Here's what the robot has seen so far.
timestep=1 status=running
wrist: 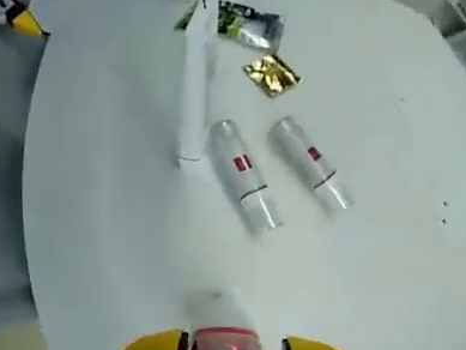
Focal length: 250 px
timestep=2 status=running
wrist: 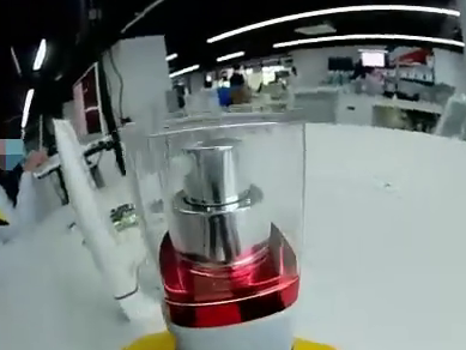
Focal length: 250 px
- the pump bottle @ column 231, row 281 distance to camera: 6.4 cm
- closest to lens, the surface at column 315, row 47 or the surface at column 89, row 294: The surface at column 89, row 294
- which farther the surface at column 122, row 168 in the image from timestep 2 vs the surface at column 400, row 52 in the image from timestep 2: The surface at column 400, row 52 in the image from timestep 2
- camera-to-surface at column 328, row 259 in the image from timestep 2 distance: 24.2 cm
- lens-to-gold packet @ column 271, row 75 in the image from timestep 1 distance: 33.2 cm
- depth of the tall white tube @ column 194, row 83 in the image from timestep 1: 13.4 cm
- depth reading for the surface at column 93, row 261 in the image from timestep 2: 31.7 cm
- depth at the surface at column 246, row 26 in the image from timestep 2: 486.3 cm
